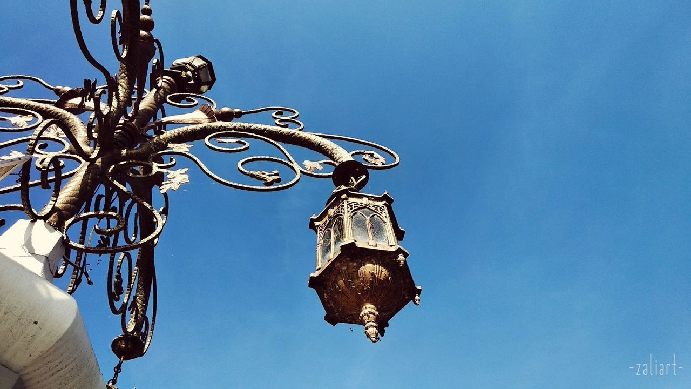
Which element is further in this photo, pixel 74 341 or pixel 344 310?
pixel 344 310

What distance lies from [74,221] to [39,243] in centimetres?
26

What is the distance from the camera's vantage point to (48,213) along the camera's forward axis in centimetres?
237

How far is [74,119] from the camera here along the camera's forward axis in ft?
10.5

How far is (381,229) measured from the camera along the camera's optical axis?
2521 millimetres

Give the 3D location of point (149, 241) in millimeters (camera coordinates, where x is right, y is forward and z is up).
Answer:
(-961, 2365, -232)

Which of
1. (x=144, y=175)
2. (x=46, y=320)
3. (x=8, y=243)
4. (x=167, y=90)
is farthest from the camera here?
(x=167, y=90)

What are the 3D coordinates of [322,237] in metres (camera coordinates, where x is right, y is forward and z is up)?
(-0.13, 2.68, -0.24)

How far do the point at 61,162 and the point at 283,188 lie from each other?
54.2 inches

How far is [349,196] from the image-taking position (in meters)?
2.73

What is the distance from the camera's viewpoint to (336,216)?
2.64 meters

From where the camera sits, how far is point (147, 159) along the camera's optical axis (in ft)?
9.58

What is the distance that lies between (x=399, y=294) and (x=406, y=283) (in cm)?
6

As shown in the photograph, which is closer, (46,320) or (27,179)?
(46,320)

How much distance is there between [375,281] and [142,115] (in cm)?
244

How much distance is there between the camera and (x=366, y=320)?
7.21ft

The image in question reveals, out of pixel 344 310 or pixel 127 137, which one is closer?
pixel 344 310

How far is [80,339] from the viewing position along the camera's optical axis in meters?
1.89

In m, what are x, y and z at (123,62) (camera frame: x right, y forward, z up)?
(-1.46, 3.16, 0.86)

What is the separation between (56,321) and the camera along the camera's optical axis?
70.7 inches

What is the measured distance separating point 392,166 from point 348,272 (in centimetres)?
133

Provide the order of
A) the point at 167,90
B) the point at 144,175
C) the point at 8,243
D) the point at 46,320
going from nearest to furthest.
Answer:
1. the point at 46,320
2. the point at 8,243
3. the point at 144,175
4. the point at 167,90

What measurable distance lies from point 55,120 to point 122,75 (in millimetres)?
955
